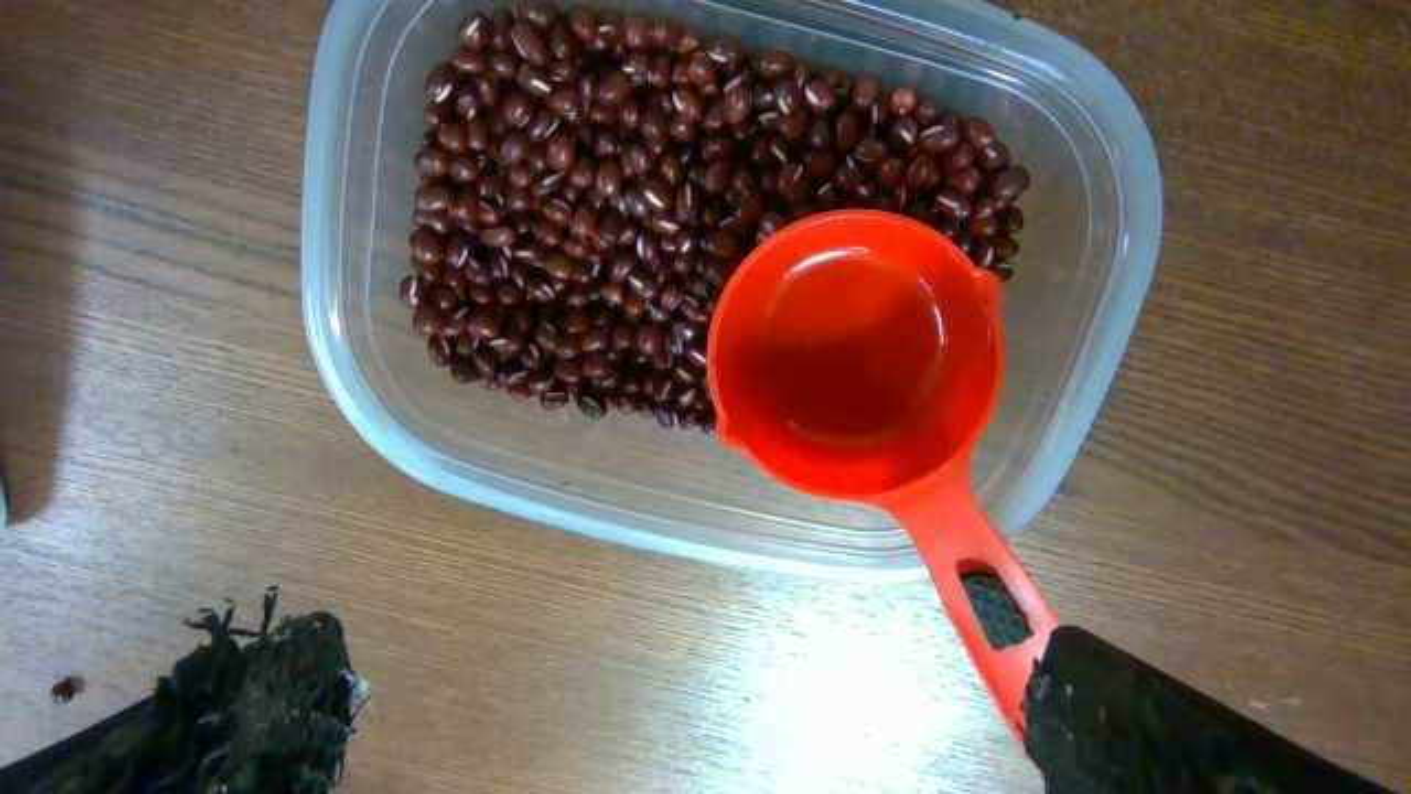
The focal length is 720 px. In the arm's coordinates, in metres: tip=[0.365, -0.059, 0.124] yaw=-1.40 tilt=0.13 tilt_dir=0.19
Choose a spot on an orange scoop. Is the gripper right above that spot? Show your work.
Orange scoop: at (854, 329)
Where the gripper would land: (702, 418)
Gap right in the picture ~ 0.032 m
Gap up in the picture ~ 0.029 m
Picture right, in the arm's axes = (cos(yaw), sin(yaw)) = (cos(-1.40), sin(-1.40)) = (0.170, -0.985)
Picture up, in the arm's axes = (-sin(yaw), cos(yaw)) = (0.985, 0.170)
Move = gap right * picture right + gap up * picture up = 0.032 * (0.170, -0.985) + 0.029 * (0.985, 0.170) = (0.034, -0.027) m
Target = tip + move = (0.365, -0.059) + (0.034, -0.027) = (0.399, -0.086) m
Distance to move = sqrt(0.034**2 + (-0.027)**2) = 0.043 m
Lined up (within 0.02 m)? 0.043 >= 0.02, so no
